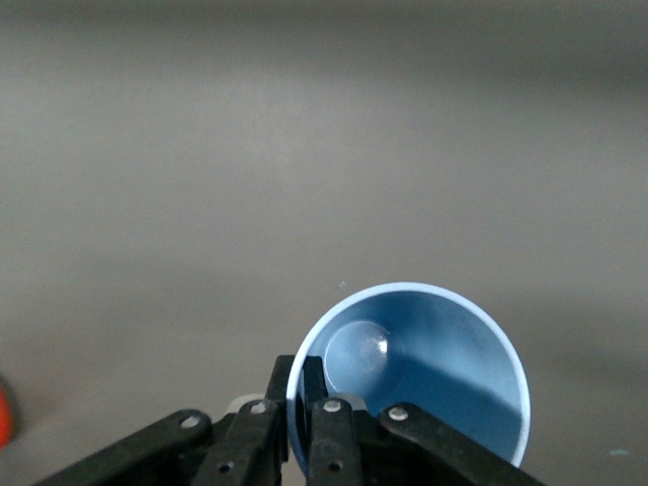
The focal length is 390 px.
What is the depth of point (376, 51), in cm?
50.0
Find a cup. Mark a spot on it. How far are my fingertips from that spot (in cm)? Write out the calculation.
Where the fingertips would meet: at (302, 395), depth ≈ 16.4 cm
Cup: at (425, 365), depth ≈ 19.8 cm
Ahead = object depth - fingertip depth = 19.8 - 16.4 = 3.4 cm
Right of the fingertips ≈ 6.0 cm
Down from the fingertips ≈ -0.3 cm
Straight-line distance = √(ahead² + right² + down²) = √(3.4² + 6.0² + (-0.3)²) = 6.9 cm
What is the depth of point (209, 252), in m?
0.591
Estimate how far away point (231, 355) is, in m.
0.607
